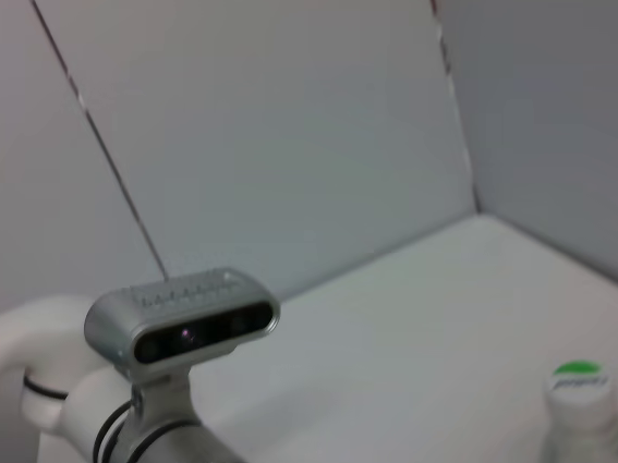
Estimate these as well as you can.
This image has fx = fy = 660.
| point (x=26, y=131) distance to camera | 68.1 centimetres |
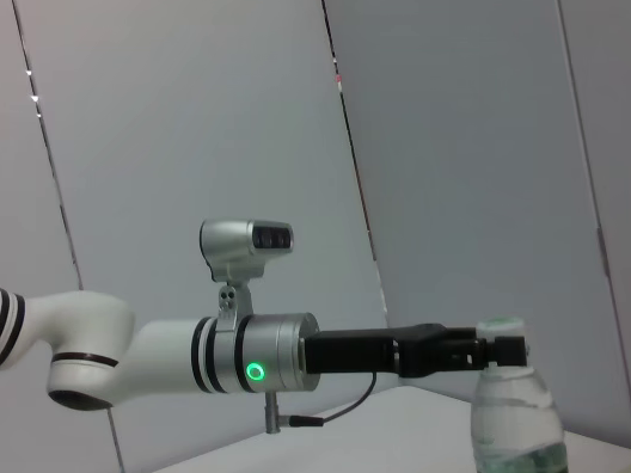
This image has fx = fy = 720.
| point (x=135, y=262) distance to camera | 90.4 centimetres |
